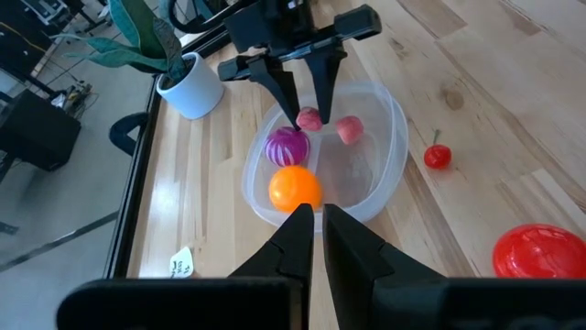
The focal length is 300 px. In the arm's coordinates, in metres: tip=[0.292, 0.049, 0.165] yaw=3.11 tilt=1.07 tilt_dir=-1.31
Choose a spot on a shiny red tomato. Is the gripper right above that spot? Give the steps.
Shiny red tomato: pixel (540, 252)
Spot straight below the gripper: (410, 309)
Gap right in the image: about 0.089 m
Gap up in the image: about 0.019 m
Image right, in the arm's axes = (cos(yaw), sin(yaw)) = (cos(3.11), sin(3.11)) = (-1.000, 0.032)
Image up, in the arm's axes = (-sin(yaw), cos(yaw)) = (-0.032, -1.000)
Move = gap right * image right + gap up * image up = 0.089 * (-1.000, 0.032) + 0.019 * (-0.032, -1.000) = (-0.090, -0.016) m
New position = tip + move = (0.292, 0.049) + (-0.090, -0.016) = (0.202, 0.033) m
Distance to move = sqrt((-0.090)^2 + (-0.016)^2) = 0.091 m
Lined up (within 0.02 m)? 0.091 >= 0.02, so no
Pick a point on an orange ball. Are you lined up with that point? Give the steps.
Orange ball: pixel (294, 187)
Spot straight below the gripper: (410, 309)
Gap right in the image: about -0.080 m
Gap up in the image: about 0.111 m
Image right, in the arm's axes = (cos(yaw), sin(yaw)) = (cos(3.11), sin(3.11)) = (-1.000, 0.032)
Image up, in the arm's axes = (-sin(yaw), cos(yaw)) = (-0.032, -1.000)
Move = gap right * image right + gap up * image up = -0.080 * (-1.000, 0.032) + 0.111 * (-0.032, -1.000) = (0.076, -0.114) m
New position = tip + move = (0.292, 0.049) + (0.076, -0.114) = (0.368, -0.065) m
Distance to move = sqrt(0.076^2 + (-0.114)^2) = 0.137 m
Lined up (within 0.02 m)? 0.137 >= 0.02, so no
